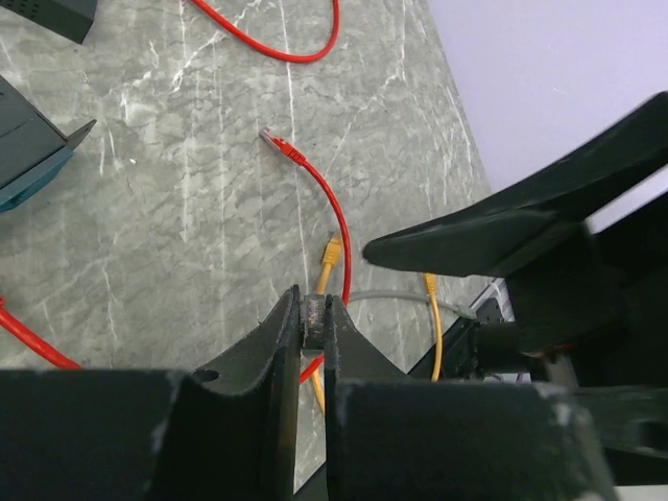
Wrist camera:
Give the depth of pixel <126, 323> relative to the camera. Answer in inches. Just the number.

9.2

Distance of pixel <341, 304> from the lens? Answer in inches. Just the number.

5.2

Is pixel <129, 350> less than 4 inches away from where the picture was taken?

no

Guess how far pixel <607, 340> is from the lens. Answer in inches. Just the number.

6.1

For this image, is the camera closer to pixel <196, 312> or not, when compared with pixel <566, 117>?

yes

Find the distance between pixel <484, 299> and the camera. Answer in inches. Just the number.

22.9

